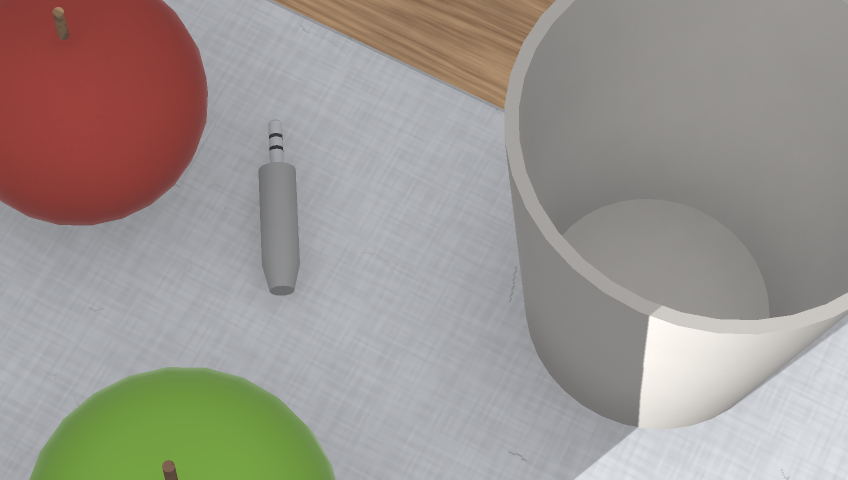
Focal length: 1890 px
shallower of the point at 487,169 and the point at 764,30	The point at 764,30
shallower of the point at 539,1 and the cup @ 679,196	The cup @ 679,196
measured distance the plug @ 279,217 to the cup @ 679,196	4.0 inches
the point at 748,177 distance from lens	18.2 inches
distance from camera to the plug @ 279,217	18.5 inches
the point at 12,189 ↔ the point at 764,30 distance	6.9 inches
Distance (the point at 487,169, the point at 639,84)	2.4 inches
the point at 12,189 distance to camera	17.4 inches
